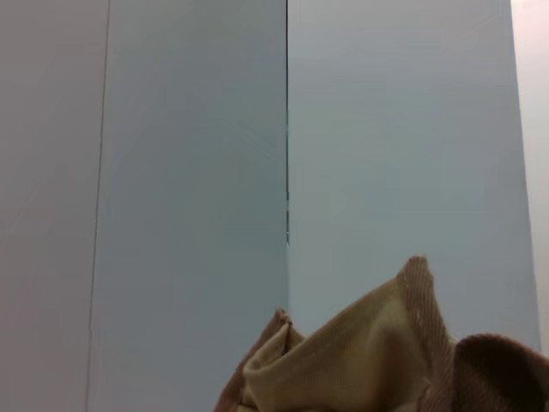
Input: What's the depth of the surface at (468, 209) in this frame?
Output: Around 92.0 centimetres.
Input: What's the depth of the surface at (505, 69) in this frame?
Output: Around 95.6 centimetres.
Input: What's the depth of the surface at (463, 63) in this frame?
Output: Around 95.3 centimetres.
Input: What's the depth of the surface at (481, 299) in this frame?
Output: Around 90.0 centimetres.
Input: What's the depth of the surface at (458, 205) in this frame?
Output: Around 92.0 centimetres.
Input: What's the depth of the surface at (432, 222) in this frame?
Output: Around 91.3 centimetres.
